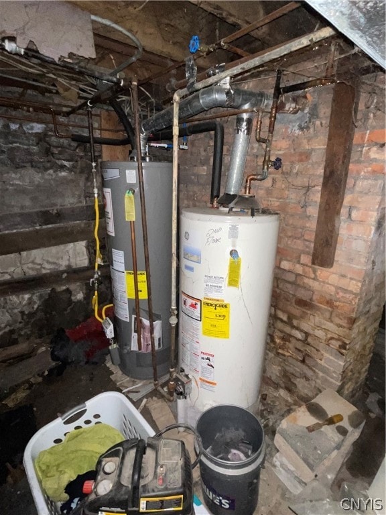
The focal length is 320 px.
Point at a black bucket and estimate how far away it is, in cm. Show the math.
Pixel: (224, 471)
Edges: (228, 404), (234, 514)
Span in pixels = √((234 − 228)² + (514 − 404)²) = 110 px
Actual span ≈ 43.2 cm
Depth = focal length × actual span / span in pixels = 320 × 43.2 / 110 = 125.7 cm
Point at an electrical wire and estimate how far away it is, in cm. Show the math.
Pixel: (126, 33)
Edges: (92, 14), (134, 62)
Span in pixels = √((134 − 92)² + (62 − 14)²) = 64 px
Actual span ≈ 24.7 cm
Depth = focal length × actual span / span in pixels = 320 × 24.7 / 64 = 123.5 cm
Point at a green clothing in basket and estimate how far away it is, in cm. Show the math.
Pixel: (74, 457)
Edges: (41, 484), (112, 427)
Span in pixels = √((112 − 41)² + (484 − 427)²) = 91 px
Actual span ≈ 37.6 cm
Depth = focal length × actual span / span in pixels = 320 × 37.6 / 91 = 132.2 cm
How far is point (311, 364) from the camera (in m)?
1.618
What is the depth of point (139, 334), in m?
1.813
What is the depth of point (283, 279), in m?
1.680
